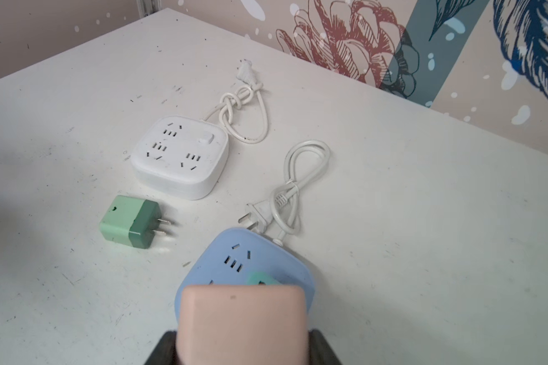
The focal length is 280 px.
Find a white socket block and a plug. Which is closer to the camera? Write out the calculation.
White socket block: pixel (181, 152), depth ≈ 31.9 cm
Plug: pixel (131, 223), depth ≈ 26.3 cm
Depths: 26.3 < 31.9
Closer to the camera: plug
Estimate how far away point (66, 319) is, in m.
0.235
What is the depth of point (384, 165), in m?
0.367
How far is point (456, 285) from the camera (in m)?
0.271
